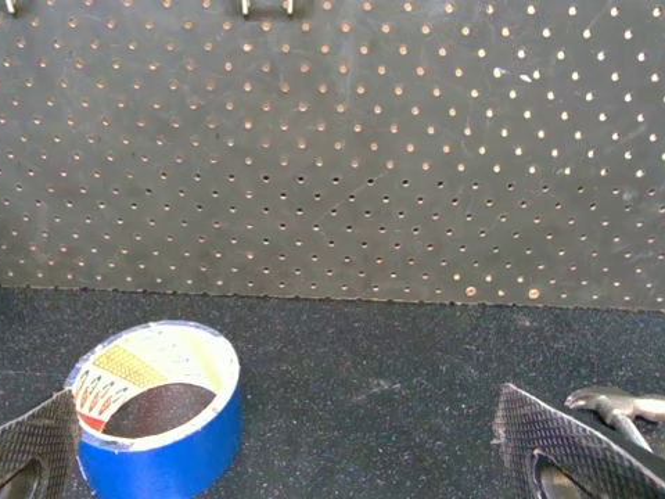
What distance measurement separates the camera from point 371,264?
0.366 m

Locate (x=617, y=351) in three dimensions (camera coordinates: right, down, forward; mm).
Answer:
(206, 74, 350)

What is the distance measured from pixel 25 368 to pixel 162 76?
0.220 metres

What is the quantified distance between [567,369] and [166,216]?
1.018ft

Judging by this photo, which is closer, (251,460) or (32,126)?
(251,460)

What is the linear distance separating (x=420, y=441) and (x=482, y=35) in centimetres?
25.1

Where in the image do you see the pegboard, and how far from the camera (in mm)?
(401, 167), 331 mm

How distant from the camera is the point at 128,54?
0.954ft

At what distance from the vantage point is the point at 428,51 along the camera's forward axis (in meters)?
0.298

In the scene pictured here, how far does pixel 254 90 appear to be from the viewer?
0.998 feet

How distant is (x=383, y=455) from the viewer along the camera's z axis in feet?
0.844

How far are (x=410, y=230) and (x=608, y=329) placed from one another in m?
0.172

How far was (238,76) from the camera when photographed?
0.300 m

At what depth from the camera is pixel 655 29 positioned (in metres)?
0.298

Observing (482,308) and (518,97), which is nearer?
(518,97)

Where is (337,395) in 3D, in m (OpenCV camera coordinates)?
(0.002, 0.094, 0.292)

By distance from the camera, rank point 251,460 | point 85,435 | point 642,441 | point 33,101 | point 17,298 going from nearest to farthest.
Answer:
1. point 85,435
2. point 251,460
3. point 642,441
4. point 33,101
5. point 17,298

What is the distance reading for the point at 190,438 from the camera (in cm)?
20.7
